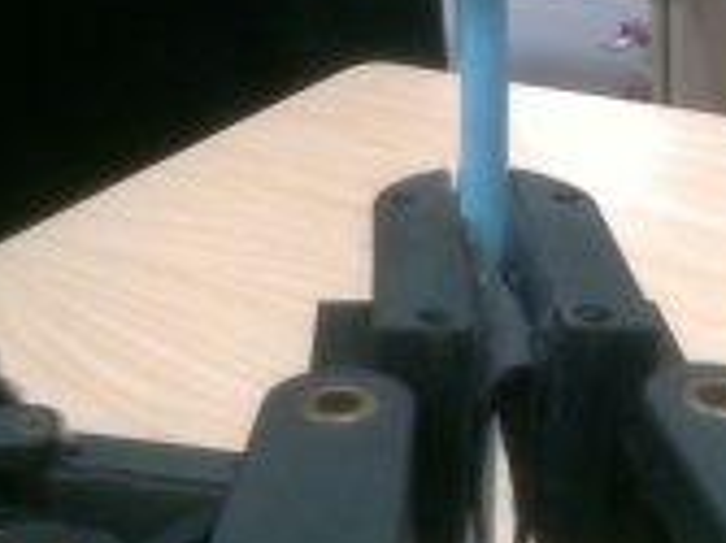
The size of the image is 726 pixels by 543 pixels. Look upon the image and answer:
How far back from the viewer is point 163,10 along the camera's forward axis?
144.4cm

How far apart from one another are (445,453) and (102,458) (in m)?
0.089

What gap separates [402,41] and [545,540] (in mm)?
1478

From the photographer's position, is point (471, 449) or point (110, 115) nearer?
point (471, 449)

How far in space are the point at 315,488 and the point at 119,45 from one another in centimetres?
143.4

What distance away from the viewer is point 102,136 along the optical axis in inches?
56.24

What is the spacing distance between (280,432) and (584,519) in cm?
2.9

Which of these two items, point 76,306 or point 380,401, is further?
point 76,306

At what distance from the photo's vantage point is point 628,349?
76 millimetres

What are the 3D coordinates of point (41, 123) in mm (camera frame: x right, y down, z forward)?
(-458, -212, 1348)

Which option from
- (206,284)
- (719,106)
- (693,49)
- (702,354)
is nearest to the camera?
(702,354)

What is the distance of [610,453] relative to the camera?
0.258 feet

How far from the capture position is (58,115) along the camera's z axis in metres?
1.363

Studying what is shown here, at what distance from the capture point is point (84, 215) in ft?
1.732

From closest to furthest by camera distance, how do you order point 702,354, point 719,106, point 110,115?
1. point 702,354
2. point 110,115
3. point 719,106

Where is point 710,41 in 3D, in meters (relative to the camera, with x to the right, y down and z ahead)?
(0.659, -0.436, 1.736)

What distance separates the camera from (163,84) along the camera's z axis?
148.5 centimetres

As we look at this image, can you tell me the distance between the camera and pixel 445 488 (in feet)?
0.262

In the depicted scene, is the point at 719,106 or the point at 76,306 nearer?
the point at 76,306

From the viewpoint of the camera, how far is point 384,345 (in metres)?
0.078

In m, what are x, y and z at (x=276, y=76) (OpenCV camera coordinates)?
(-0.148, -0.338, 1.611)

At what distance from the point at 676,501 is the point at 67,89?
140.1cm
